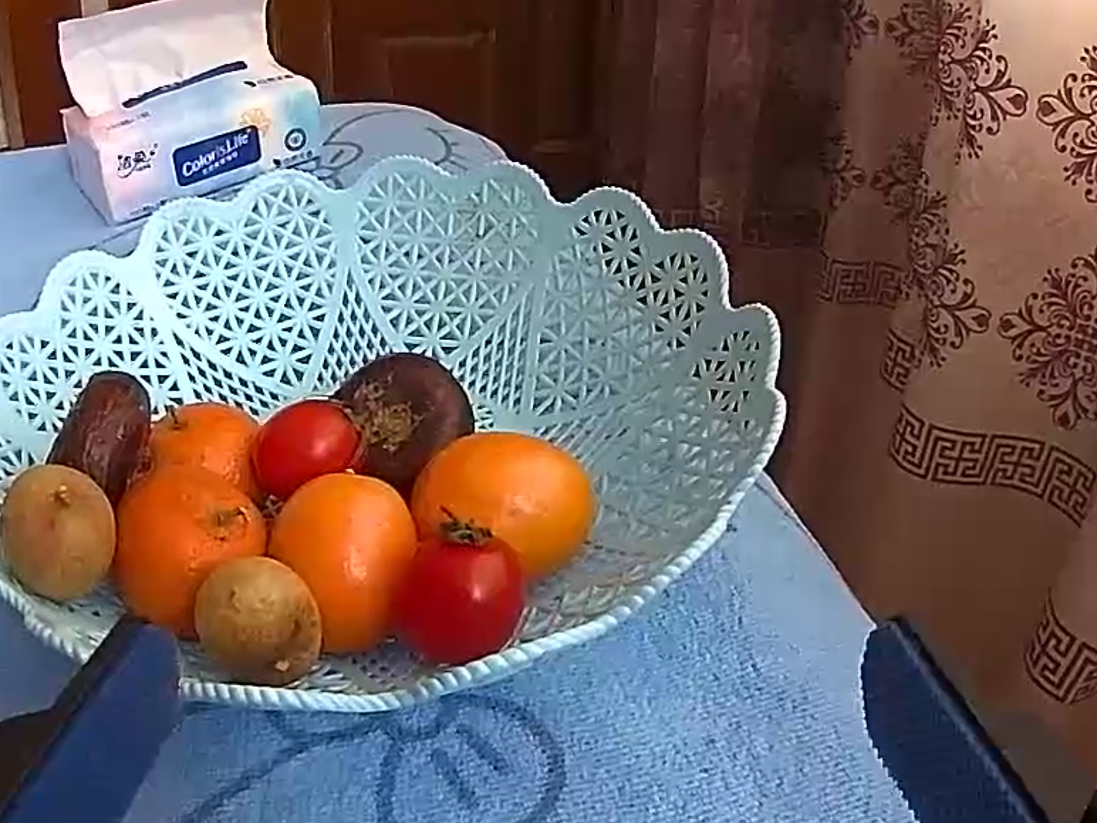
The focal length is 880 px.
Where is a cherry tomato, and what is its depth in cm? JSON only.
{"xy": [462, 594], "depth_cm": 17.2}
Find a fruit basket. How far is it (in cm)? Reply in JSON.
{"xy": [588, 326], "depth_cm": 27.6}
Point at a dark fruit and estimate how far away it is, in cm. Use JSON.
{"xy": [107, 434], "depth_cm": 18.4}
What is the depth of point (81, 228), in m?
0.397
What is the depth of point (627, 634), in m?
0.205
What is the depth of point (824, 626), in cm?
20.6
